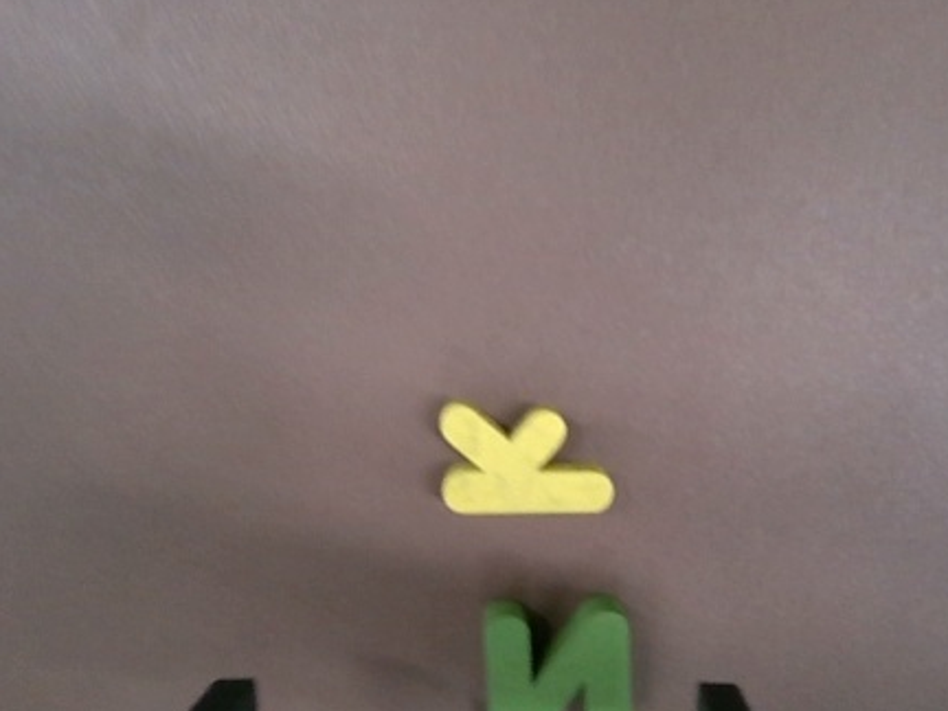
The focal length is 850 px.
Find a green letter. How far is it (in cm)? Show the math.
Pixel: (589, 659)
Opposite edges: (488, 679), (631, 673)
Size in the image = sqrt((631 - 488)^2 + (679 - 673)^2) = 143 px
Physical size: about 2.9 cm
Distance = focal length * physical size / size in the image = 850 * 2.9 / 143 = 17.2 cm
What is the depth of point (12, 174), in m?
0.16
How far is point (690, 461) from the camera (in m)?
0.18
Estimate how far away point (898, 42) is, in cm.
16.3
